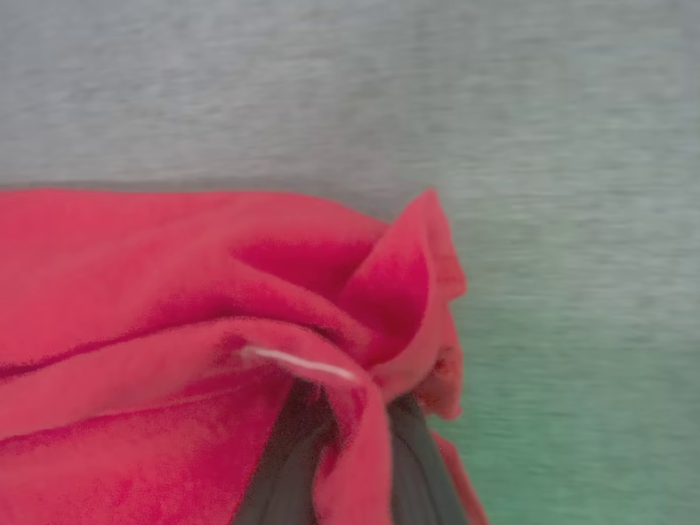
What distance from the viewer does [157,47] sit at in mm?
130

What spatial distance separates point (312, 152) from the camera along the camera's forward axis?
4.79 inches

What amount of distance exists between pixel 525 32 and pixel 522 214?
0.050m

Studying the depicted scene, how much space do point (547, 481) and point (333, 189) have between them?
0.095m

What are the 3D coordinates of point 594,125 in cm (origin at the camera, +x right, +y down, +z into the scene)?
(6.4, -3.6, 11.5)

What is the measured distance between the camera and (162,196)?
0.124m

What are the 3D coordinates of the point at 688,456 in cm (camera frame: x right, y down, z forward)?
(8.5, 4.9, 10.8)

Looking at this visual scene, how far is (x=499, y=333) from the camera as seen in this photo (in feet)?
0.376

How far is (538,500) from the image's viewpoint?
0.111 meters

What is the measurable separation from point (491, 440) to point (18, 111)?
0.173 meters

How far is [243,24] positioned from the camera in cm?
12.7

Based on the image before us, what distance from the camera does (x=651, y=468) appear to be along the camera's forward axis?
109 millimetres

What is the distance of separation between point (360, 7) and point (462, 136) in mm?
47

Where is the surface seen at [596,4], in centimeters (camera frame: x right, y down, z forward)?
(6.6, -6.9, 11.7)

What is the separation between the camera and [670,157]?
0.370 feet

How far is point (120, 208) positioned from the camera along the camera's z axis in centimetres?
12.3

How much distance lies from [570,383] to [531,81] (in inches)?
3.15

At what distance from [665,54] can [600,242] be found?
2.07 inches
